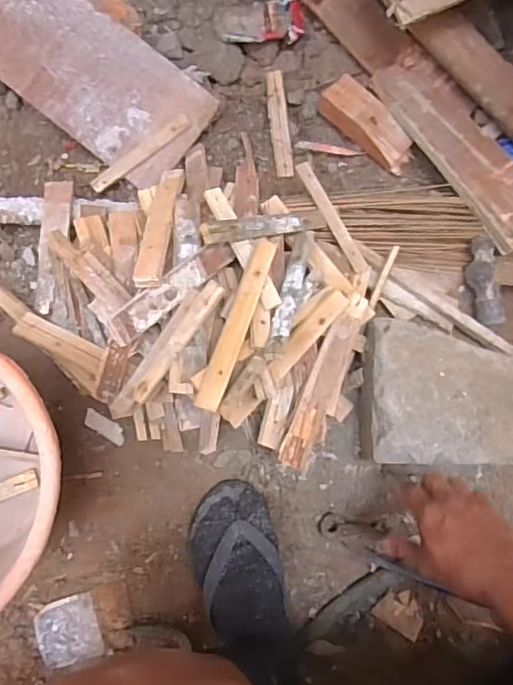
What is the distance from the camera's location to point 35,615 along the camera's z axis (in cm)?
64.8

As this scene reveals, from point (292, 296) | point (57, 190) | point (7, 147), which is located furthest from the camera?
point (7, 147)

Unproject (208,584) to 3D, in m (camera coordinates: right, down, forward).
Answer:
(-0.056, 0.285, 0.623)

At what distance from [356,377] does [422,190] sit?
0.970 feet

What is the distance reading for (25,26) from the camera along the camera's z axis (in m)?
0.700

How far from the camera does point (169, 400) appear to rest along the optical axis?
620mm

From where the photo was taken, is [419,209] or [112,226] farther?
[419,209]

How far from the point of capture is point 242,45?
0.787 m

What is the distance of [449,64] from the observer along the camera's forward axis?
74.7 centimetres

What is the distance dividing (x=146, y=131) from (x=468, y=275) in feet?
1.568

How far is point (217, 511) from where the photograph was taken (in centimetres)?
64.0

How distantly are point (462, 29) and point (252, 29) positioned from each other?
0.290 meters

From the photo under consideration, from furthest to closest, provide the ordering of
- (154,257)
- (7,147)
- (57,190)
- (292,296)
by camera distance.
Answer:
(7,147), (57,190), (292,296), (154,257)

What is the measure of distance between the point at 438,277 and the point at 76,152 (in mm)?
535

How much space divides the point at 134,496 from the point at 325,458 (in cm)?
24.4

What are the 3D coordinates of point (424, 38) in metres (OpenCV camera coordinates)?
(0.238, -0.431, 0.750)

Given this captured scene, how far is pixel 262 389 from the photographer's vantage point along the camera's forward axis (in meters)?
0.599

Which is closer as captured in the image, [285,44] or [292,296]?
[292,296]

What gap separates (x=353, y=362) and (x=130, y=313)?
12.30 inches

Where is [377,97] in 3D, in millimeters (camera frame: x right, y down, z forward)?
(172, -350, 755)

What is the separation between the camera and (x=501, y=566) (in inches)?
17.60

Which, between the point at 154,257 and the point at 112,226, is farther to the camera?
the point at 112,226

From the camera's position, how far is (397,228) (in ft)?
2.297
